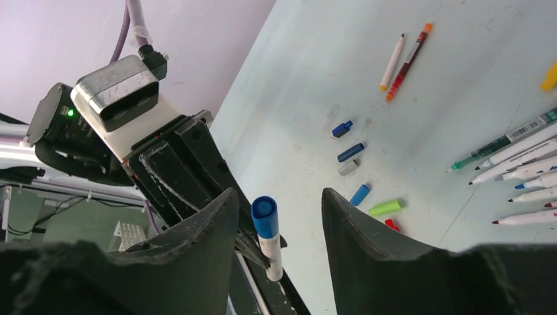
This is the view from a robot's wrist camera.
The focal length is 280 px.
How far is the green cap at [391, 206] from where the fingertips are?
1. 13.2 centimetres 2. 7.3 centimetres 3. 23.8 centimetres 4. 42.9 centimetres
3. 23.8 centimetres

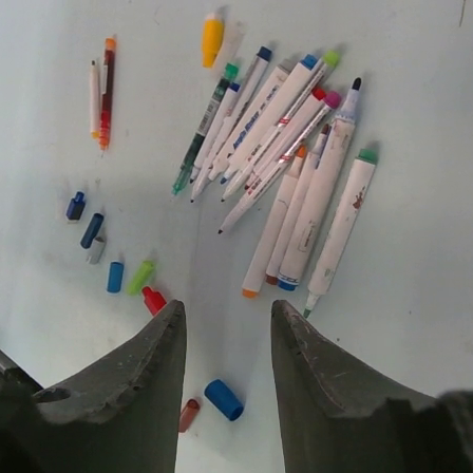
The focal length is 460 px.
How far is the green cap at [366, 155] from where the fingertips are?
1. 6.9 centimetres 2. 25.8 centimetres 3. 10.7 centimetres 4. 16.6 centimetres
4. 16.6 centimetres

